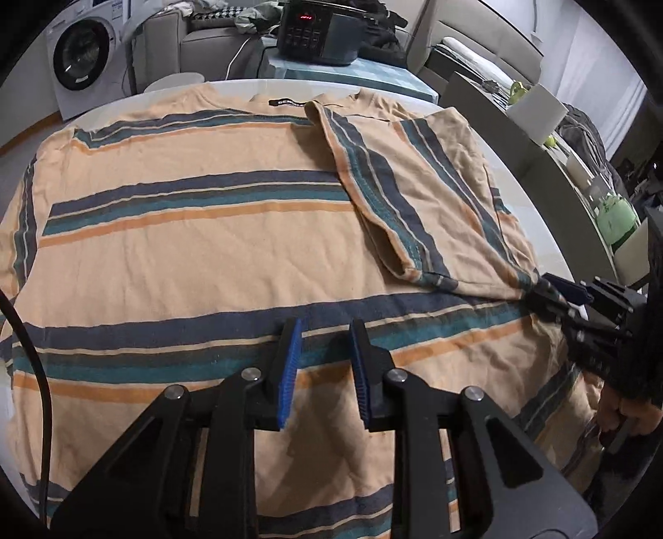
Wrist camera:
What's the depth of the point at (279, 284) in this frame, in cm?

About 15.8cm.

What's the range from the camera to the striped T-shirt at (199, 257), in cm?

It's about 15.6cm away.

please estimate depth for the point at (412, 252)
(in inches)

Roughly 6.9in.

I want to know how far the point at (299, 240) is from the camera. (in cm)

Maybe 17.7cm.

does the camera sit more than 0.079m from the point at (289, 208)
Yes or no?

Yes.

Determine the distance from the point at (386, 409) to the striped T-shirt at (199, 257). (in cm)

It comes to 14.4cm.

